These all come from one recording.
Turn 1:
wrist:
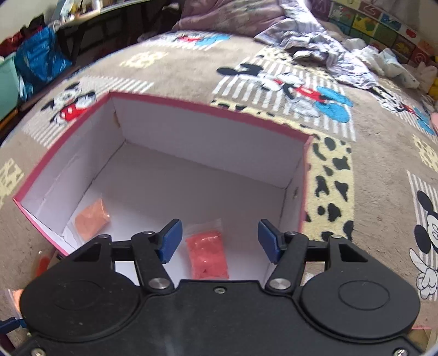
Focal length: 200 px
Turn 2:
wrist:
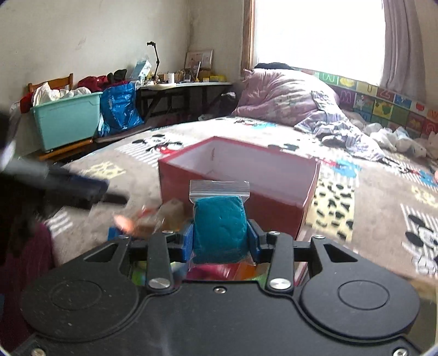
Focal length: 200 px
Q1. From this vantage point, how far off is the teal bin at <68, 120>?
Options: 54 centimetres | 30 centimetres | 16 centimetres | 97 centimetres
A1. 97 centimetres

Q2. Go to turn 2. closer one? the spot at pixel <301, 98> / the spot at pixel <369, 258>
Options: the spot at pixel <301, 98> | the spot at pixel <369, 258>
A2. the spot at pixel <369, 258>

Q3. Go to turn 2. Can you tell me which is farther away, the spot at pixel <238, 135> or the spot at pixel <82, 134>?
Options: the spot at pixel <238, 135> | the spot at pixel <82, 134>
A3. the spot at pixel <82, 134>

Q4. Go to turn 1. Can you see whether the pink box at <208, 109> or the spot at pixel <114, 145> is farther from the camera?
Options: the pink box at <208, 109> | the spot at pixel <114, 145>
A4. the spot at pixel <114, 145>

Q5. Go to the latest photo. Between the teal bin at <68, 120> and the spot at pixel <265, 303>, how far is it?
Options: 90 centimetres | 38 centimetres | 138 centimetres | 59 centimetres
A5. 138 centimetres

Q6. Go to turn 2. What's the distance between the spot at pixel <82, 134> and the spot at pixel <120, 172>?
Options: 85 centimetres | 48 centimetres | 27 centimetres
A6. 85 centimetres

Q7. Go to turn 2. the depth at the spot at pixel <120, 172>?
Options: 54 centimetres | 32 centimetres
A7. 54 centimetres

